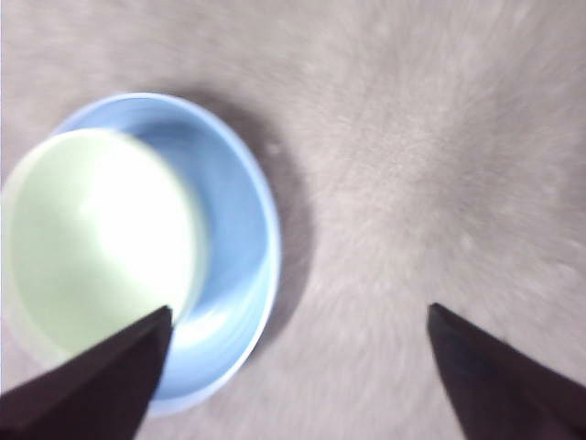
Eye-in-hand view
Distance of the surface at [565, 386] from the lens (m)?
roughly 0.08 metres

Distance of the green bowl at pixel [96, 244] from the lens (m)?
roughly 0.28 metres

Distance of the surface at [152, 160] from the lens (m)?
roughly 0.23 metres

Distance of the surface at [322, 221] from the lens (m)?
roughly 0.24 metres

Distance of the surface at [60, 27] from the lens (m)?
roughly 0.30 metres

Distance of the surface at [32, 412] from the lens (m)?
roughly 0.07 metres

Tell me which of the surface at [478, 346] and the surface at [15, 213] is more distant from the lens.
the surface at [15, 213]

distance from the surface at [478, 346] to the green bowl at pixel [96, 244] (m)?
roughly 0.26 metres

